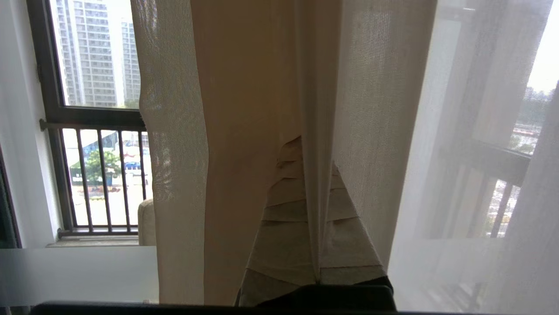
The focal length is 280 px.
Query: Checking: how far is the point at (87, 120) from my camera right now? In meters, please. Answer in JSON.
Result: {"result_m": 1.818}
